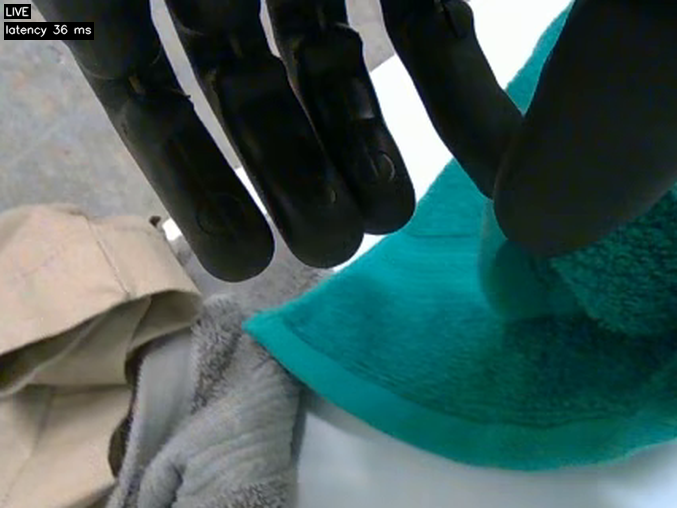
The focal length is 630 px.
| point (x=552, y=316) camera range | 19.8 cm |
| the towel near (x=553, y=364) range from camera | 18.5 cm |
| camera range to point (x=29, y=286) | 22.0 cm |
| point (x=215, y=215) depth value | 12.0 cm |
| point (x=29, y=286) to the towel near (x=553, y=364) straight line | 17.5 cm |
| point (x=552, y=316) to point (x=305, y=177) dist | 11.3 cm |
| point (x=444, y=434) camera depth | 19.0 cm |
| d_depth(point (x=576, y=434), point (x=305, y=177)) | 4.3 cm |
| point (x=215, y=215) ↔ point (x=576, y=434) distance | 11.4 cm |
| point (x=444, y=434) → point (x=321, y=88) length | 11.3 cm |
